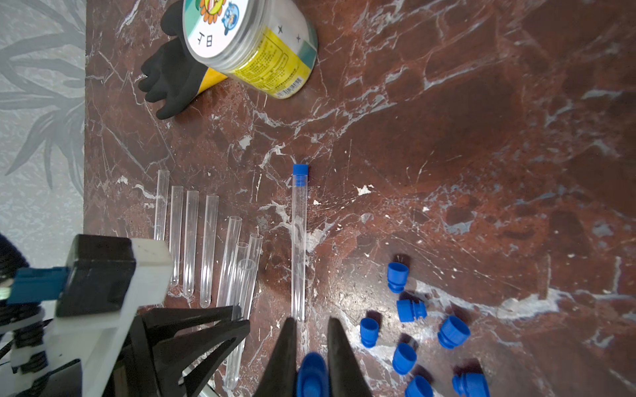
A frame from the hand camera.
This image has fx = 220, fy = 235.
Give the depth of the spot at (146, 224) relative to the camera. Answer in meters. Close to 0.393 meters.
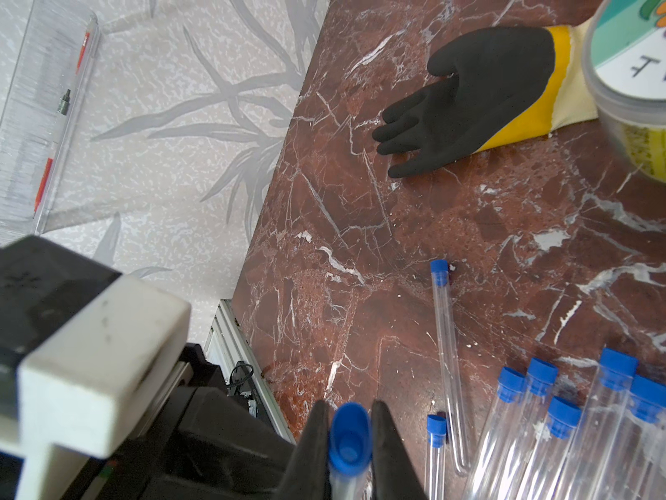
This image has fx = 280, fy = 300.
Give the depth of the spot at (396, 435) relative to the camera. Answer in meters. Close to 0.075 meters.
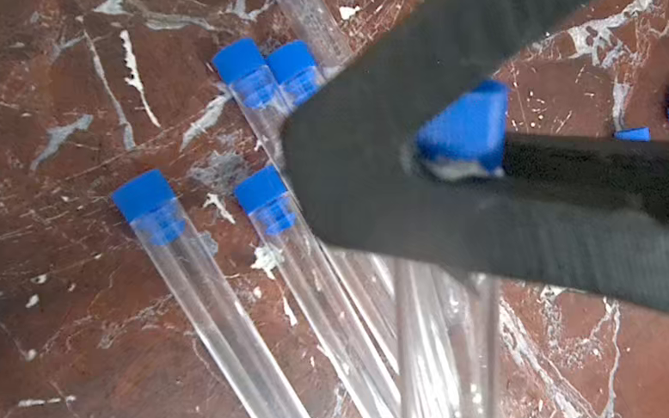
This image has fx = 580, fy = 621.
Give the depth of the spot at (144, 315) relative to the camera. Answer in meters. Close to 0.203 meters.
